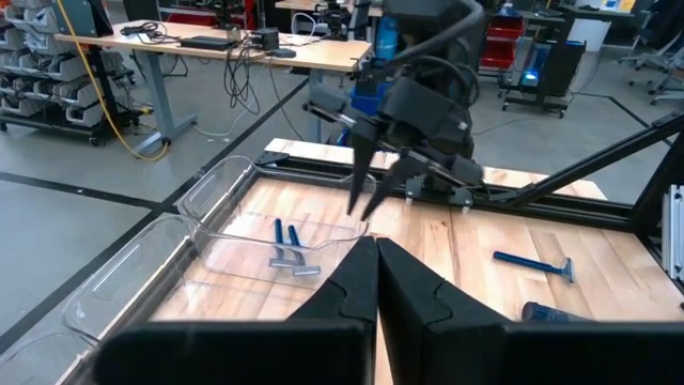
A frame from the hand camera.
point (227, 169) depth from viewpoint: 58.1 centimeters
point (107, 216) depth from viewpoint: 186.9 centimeters
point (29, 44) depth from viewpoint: 214.4 centimeters
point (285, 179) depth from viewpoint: 70.7 centimeters
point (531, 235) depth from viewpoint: 60.5 centimeters
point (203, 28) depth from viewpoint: 232.3 centimeters
